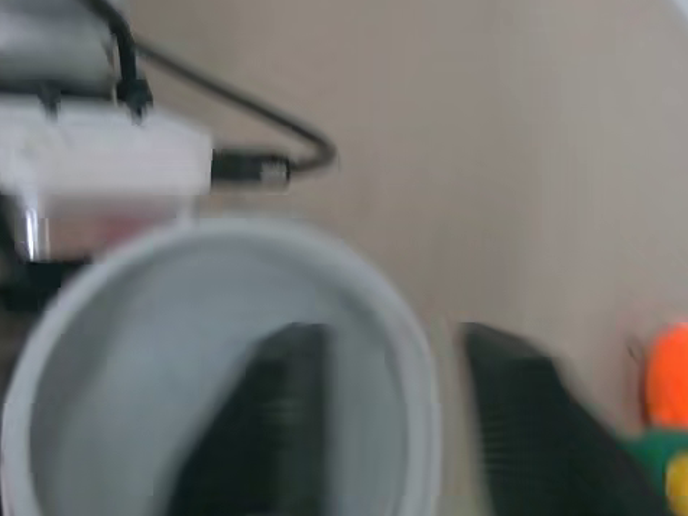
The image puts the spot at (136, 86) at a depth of 7.2 inches.
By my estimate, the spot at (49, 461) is 3.0 inches from the camera.
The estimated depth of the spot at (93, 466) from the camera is 3.2 inches.
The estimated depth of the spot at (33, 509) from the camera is 2.8 inches.
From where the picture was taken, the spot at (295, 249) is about 4.0 inches away.
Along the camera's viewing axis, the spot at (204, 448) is 2.5 inches out.
